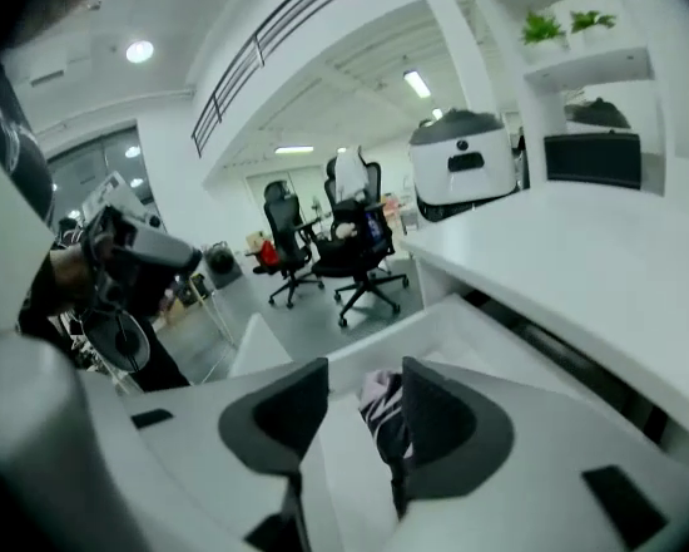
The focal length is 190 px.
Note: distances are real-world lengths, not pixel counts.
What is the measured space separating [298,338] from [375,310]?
60.3 cm

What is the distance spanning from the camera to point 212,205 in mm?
3868

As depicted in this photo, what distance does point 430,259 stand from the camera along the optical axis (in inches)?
8.01

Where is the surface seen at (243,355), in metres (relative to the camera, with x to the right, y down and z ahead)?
(-0.110, 0.086, 0.188)

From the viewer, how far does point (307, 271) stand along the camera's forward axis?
7.621 feet

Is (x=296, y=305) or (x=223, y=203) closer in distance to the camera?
(x=296, y=305)

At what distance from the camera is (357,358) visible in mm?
277

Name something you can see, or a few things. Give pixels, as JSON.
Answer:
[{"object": "umbrella", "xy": [385, 412]}]

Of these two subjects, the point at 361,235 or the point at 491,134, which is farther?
the point at 361,235

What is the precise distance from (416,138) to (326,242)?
0.819m

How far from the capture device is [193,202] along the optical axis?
357.9cm

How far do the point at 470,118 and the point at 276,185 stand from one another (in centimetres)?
152.9

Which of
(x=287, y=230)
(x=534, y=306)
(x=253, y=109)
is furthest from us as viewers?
(x=253, y=109)

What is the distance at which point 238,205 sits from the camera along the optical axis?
4.307m

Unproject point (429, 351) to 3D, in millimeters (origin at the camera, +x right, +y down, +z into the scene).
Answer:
(143, 132, 296)

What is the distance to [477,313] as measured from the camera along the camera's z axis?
0.240m

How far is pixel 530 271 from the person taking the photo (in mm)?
105

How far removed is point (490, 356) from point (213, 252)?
14.261 ft
